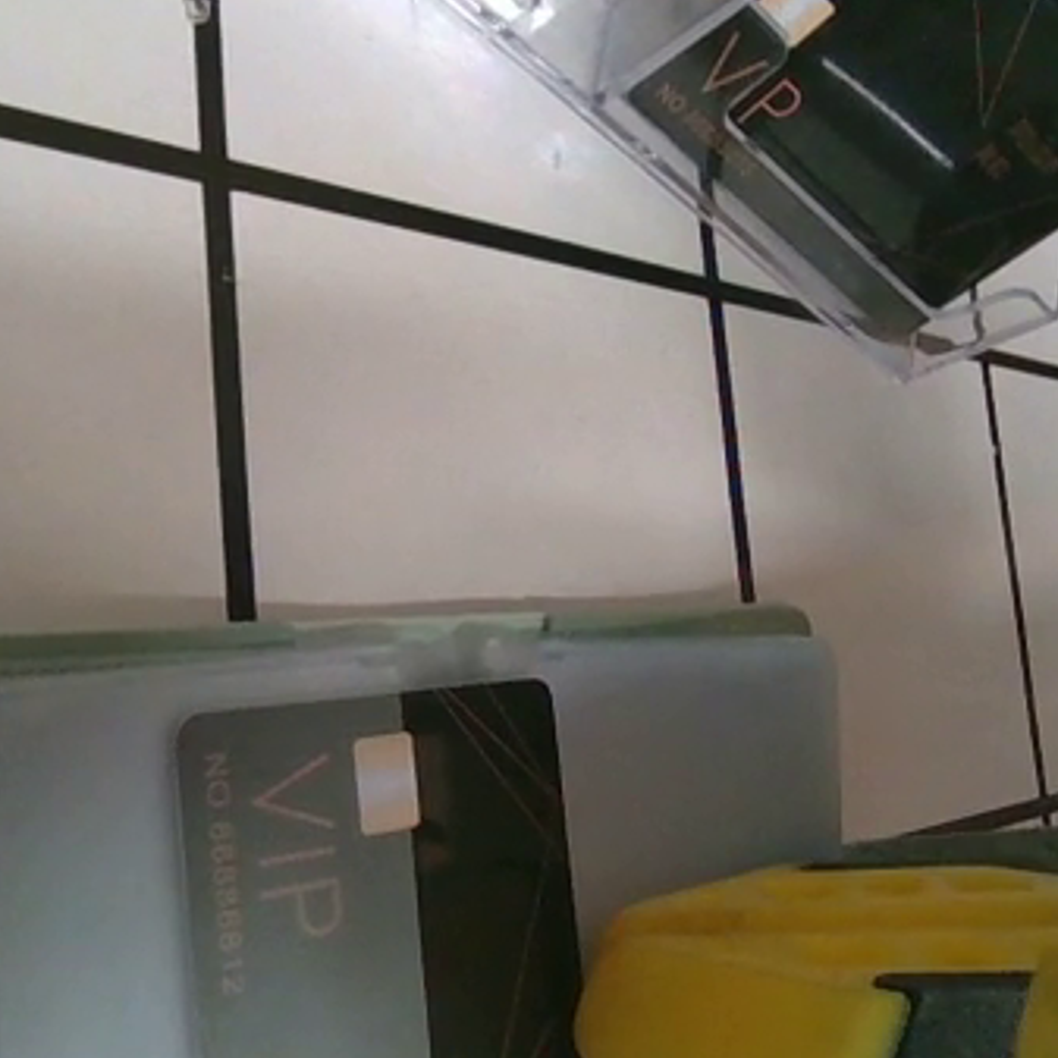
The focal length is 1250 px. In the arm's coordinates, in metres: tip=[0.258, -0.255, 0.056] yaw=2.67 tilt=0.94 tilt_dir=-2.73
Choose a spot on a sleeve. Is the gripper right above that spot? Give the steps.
Sleeve: pixel (372, 984)
Spot straight below the gripper: (156, 959)
Error right in the picture ≈ 0.027 m
Error up in the picture ≈ -0.004 m
Picture right, in the arm's axes = (cos(yaw), sin(yaw)) = (cos(2.67), sin(2.67)) = (-0.891, 0.454)
Picture up, in the arm's axes = (-sin(yaw), cos(yaw)) = (-0.454, -0.891)
Move = error right · picture right + error up · picture up = 0.027 · (-0.891, 0.454) + (-0.004) · (-0.454, -0.891) = (-0.022, 0.016) m
Target = tip + move = (0.258, -0.255) + (-0.022, 0.016) = (0.236, -0.239) m
Length of the move = √((-0.022)² + 0.016²) = 0.027 m
Lined up (within 0.02 m)? 0.027 ≥ 0.02, so no
